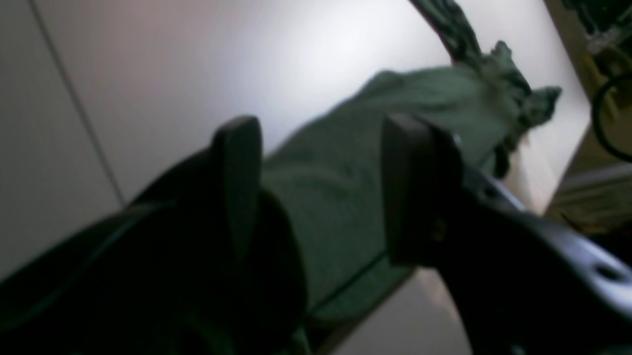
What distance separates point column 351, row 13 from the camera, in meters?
~0.354 m
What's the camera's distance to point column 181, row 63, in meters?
~0.221 m
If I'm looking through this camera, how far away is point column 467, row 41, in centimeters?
~51.0 cm
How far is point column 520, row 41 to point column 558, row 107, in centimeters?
~17.4 cm
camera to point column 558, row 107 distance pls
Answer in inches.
~30.6 in
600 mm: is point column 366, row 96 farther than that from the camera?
no
